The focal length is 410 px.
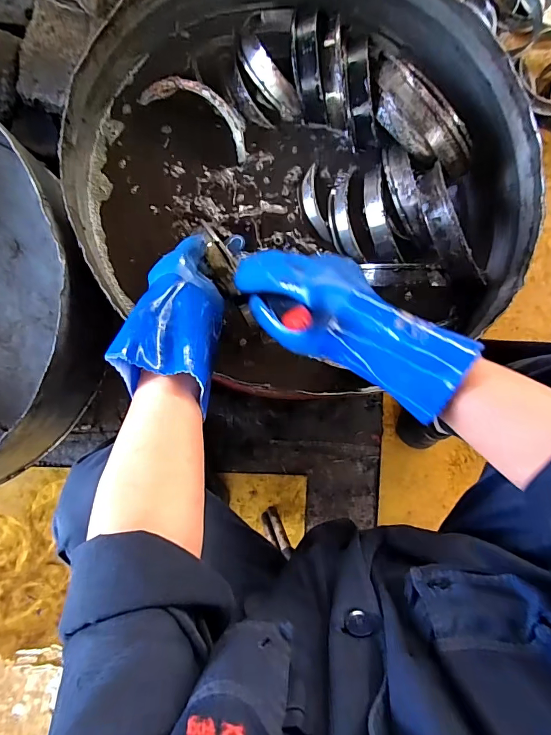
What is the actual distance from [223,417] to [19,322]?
1.295ft

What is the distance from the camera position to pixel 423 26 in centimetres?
56.4

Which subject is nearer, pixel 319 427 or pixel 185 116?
pixel 185 116

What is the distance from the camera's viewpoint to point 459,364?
1.046 ft

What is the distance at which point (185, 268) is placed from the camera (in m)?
0.42

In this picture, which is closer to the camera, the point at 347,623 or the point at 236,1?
the point at 347,623

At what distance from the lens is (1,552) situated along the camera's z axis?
2.673ft

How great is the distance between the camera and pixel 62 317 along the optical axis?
1.542 ft

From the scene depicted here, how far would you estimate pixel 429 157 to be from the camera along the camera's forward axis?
542 millimetres

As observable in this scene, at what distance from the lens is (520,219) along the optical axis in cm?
54.7

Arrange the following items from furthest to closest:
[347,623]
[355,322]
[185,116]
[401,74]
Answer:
1. [185,116]
2. [401,74]
3. [355,322]
4. [347,623]

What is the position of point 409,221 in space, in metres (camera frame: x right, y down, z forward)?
(0.184, -0.202, 0.562)

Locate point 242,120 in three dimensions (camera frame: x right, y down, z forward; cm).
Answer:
(-4.5, -34.0, 56.1)

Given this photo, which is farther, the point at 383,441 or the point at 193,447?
the point at 383,441

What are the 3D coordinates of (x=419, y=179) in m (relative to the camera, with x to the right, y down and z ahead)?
(0.187, -0.245, 0.530)

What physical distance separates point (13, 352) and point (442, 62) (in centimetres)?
78.5

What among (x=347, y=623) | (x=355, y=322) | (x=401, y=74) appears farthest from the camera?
(x=401, y=74)

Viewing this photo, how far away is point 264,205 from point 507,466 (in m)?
0.44

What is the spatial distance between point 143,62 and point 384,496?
878 mm

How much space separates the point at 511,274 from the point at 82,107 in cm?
58.8

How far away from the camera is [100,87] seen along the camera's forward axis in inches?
20.89

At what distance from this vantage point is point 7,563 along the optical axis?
816 mm

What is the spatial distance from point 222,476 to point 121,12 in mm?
752
